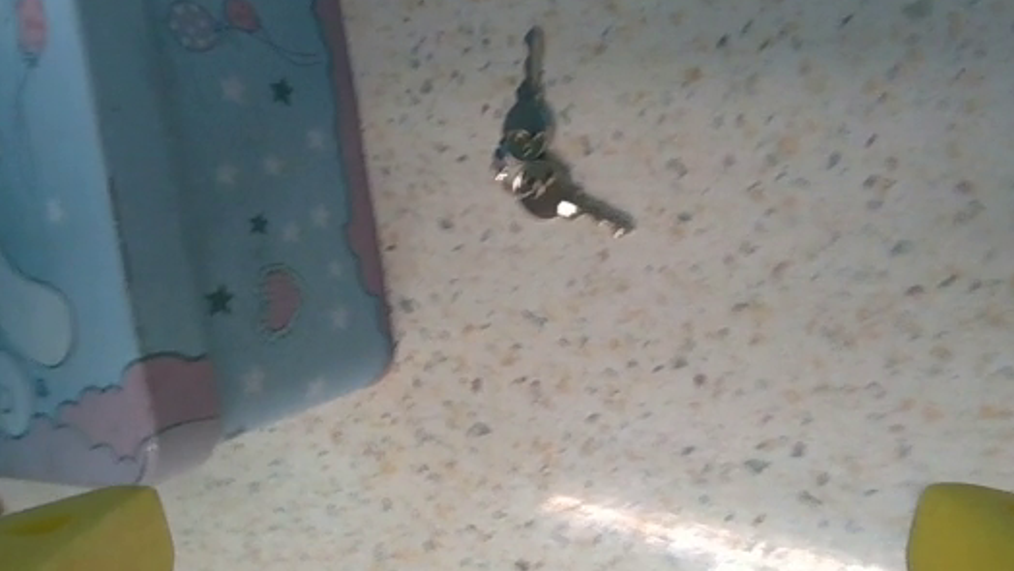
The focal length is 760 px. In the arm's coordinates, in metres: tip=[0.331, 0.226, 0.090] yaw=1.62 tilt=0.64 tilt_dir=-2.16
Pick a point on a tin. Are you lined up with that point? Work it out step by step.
Tin: at (153, 215)
Going straight down, the gripper lands at: (729, 373)
Offset right in the image ~ -0.095 m
Offset up in the image ~ 0.036 m
Image right, in the arm's axes = (cos(yaw), sin(yaw)) = (cos(1.62), sin(1.62)) = (-0.049, 0.999)
Image up, in the arm's axes = (-sin(yaw), cos(yaw)) = (-0.999, -0.049)
Move = offset right * image right + offset up * image up = -0.095 * (-0.049, 0.999) + 0.036 * (-0.999, -0.049) = (-0.031, -0.097) m
Goal = tip + move = (0.331, 0.226) + (-0.031, -0.097) = (0.300, 0.129) m
Length of the move = sqrt((-0.031)**2 + (-0.097)**2) = 0.102 m
Lined up (within 0.02 m)? 0.102 >= 0.02, so no
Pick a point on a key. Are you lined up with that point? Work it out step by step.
Key: at (540, 165)
Going straight down, the gripper lands at: (729, 373)
Offset right in the image ~ -0.045 m
Offset up in the image ~ 0.045 m
Image right, in the arm's axes = (cos(yaw), sin(yaw)) = (cos(1.62), sin(1.62)) = (-0.049, 0.999)
Image up, in the arm's axes = (-sin(yaw), cos(yaw)) = (-0.999, -0.049)
Move = offset right * image right + offset up * image up = -0.045 * (-0.049, 0.999) + 0.045 * (-0.999, -0.049) = (-0.043, -0.047) m
Goal = tip + move = (0.331, 0.226) + (-0.043, -0.047) = (0.288, 0.179) m
Length of the move = sqrt((-0.043)**2 + (-0.047)**2) = 0.064 m
Lined up (within 0.02 m)? 0.064 >= 0.02, so no
